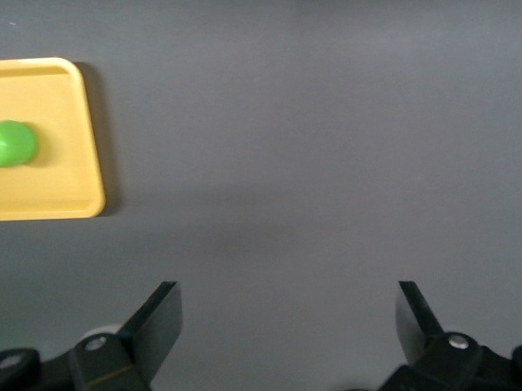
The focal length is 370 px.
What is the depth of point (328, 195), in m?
0.621
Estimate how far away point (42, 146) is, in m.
0.625
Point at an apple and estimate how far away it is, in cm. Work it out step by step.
Position in the image: (14, 143)
Opposite edges: (18, 122), (18, 165)
Size in pixels = 165 - 122 = 43 px
Real size ≈ 7.0 cm
Depth = focal length × real size / size in pixels = 370 × 7.0 / 43 = 60.2 cm
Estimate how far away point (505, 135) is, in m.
0.584
